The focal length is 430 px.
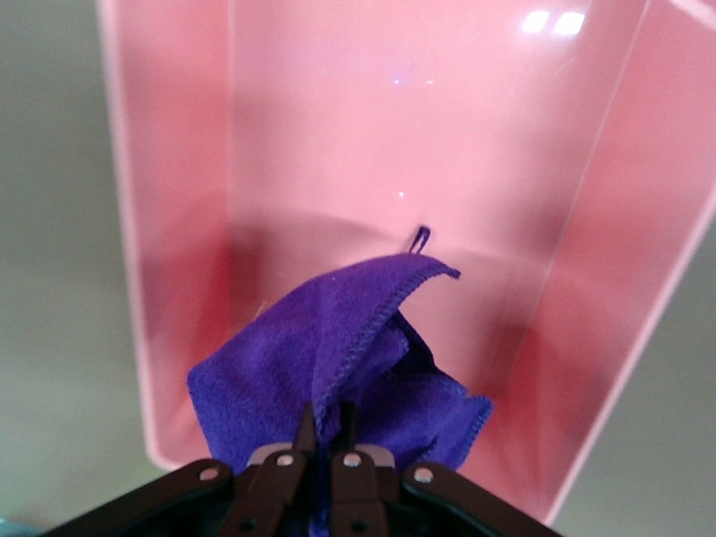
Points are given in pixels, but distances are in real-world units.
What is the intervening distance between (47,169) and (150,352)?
16.1 centimetres

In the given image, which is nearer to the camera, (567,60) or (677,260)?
(677,260)

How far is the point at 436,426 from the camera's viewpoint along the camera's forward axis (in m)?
0.16

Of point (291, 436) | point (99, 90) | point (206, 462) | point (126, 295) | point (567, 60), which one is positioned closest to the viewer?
point (206, 462)

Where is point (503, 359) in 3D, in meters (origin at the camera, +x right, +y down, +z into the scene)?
(0.109, 0.068, 0.329)

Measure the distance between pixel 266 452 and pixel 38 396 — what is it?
37.6 cm

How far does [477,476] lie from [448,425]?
14.9cm

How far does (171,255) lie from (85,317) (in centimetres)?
16.4

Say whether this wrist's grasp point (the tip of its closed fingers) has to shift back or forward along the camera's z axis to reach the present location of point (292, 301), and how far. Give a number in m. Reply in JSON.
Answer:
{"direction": "forward", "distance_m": 0.033}

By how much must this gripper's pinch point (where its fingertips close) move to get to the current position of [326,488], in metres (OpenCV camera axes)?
(0.001, 0.004, -0.038)

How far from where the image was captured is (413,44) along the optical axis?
24.3cm

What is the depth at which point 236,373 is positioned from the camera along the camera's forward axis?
6.90 inches

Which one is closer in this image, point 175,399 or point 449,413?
point 449,413

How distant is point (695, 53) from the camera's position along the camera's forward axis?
19.0cm

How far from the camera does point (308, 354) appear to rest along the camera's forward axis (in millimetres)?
170

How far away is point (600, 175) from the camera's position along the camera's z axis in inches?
9.90

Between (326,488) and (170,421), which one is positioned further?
(170,421)

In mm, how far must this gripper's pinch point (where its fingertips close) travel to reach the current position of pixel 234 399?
39

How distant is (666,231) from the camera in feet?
0.63

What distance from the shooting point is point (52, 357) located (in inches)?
14.43

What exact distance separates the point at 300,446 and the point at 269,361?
5.2cm

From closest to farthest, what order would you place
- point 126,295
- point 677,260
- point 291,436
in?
point 291,436 → point 677,260 → point 126,295

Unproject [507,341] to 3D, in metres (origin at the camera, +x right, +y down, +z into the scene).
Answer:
(0.109, 0.053, 0.322)

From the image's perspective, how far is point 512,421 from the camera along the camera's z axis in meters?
0.32

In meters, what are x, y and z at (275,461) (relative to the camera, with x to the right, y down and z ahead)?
(-0.023, 0.052, 0.117)

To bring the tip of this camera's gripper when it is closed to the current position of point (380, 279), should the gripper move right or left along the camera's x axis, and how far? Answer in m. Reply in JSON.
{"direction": "right", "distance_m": 0.018}
